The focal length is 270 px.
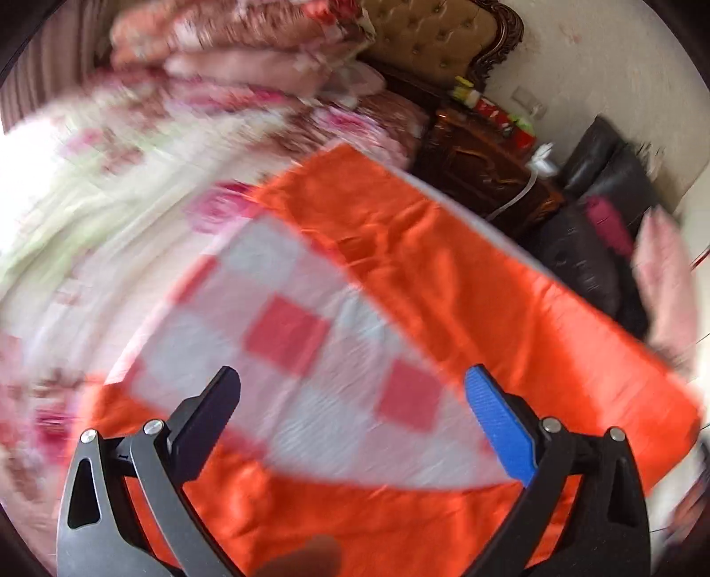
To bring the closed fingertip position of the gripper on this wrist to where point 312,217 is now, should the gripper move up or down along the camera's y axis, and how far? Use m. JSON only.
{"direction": "up", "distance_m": 0.114}

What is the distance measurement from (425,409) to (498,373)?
0.098 m

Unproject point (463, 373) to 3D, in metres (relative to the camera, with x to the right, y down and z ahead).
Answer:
(0.105, 0.077, 0.239)

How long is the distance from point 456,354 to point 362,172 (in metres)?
0.257

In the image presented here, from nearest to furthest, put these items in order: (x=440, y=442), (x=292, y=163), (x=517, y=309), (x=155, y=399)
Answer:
(x=155, y=399) < (x=440, y=442) < (x=517, y=309) < (x=292, y=163)

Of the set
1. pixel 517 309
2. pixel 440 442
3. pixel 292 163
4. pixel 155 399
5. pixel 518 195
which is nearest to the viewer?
pixel 155 399

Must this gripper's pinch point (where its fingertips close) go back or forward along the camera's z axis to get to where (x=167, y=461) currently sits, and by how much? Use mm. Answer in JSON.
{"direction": "back", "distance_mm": 77}

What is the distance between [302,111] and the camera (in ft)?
2.143

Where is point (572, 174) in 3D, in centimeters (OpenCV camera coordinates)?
(97.9, -53.2, 84.0)

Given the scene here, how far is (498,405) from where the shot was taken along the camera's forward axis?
8.1 cm

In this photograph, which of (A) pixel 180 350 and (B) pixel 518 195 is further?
(B) pixel 518 195

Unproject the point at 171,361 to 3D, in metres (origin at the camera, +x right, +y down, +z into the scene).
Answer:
(-0.150, 0.056, 0.182)

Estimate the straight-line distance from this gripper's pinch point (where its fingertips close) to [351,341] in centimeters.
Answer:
10.6

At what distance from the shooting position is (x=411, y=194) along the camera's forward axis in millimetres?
344

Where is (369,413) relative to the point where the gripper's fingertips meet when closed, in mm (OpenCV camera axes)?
(12, 62, 73)

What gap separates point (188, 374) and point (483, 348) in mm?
278

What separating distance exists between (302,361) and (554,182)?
1.189 meters

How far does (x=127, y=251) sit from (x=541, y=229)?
4.251ft

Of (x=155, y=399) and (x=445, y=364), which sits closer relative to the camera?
(x=155, y=399)

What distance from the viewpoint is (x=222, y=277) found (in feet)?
0.755

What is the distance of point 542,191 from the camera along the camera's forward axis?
82.2cm

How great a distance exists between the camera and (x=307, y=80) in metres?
0.672

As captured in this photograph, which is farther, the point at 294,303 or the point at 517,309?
the point at 517,309

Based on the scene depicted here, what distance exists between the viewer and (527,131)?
32.44 inches

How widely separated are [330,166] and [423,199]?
13.2cm

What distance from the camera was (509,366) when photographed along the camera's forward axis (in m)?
0.258

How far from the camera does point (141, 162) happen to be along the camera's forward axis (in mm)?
410
